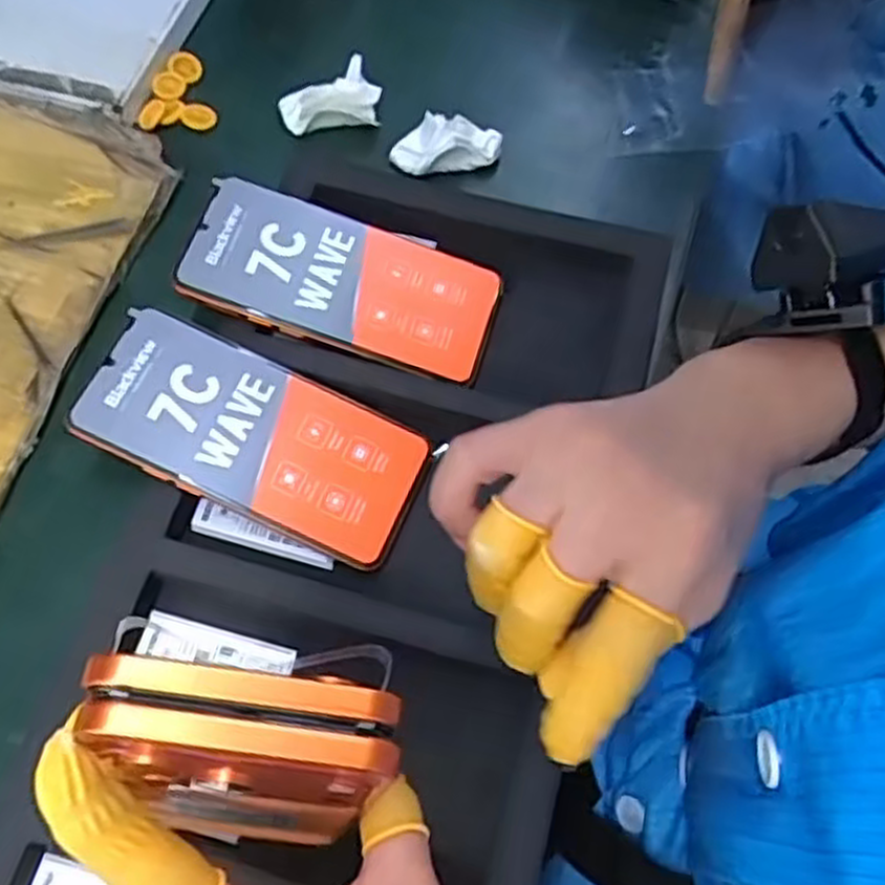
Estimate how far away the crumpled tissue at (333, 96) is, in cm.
49.7
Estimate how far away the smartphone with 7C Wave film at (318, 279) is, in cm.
43.3
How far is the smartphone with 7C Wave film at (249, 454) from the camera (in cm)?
40.0
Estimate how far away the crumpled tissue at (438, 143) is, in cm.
48.5
